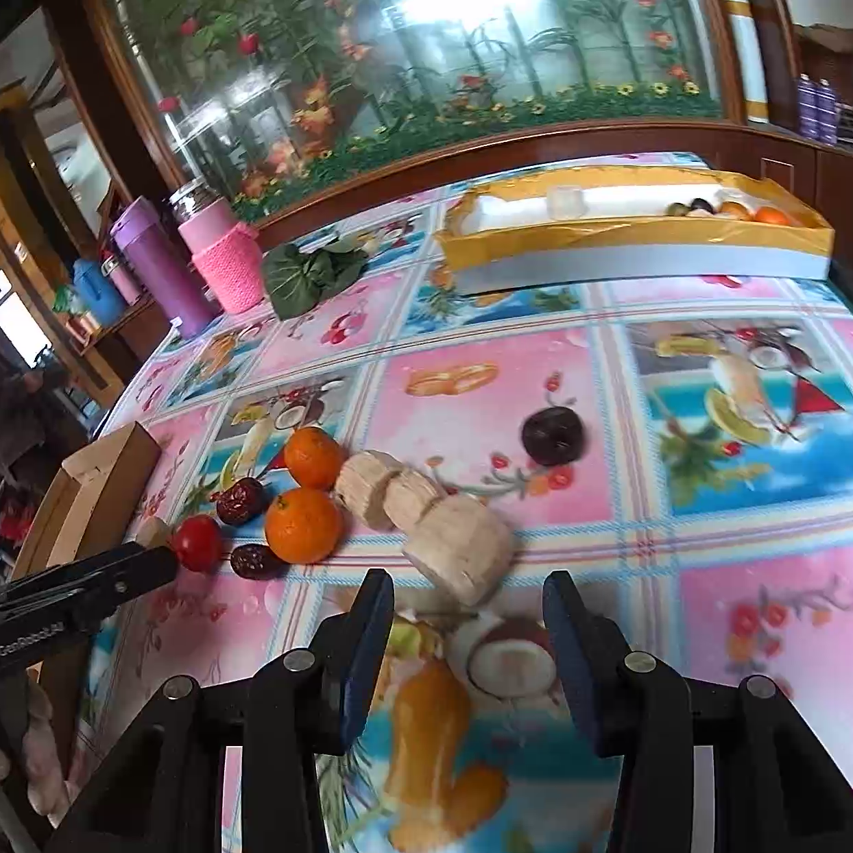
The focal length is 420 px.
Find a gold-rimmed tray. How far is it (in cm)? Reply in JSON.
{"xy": [636, 255], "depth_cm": 23.3}
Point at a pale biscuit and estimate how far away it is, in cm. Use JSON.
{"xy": [461, 550], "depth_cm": 13.6}
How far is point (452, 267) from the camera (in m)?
0.265
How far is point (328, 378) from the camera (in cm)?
27.3
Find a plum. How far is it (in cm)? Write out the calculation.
Pixel: (552, 435)
Edges: (526, 453), (582, 422)
Apparent span = sqrt((582 - 526)^2 + (453 - 422)^2) = 64 px
Physical span: about 2.7 cm
Distance from the camera = focal length * physical span / apparent span = 420 * 2.7 / 64 = 17.7 cm
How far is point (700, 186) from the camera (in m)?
0.305
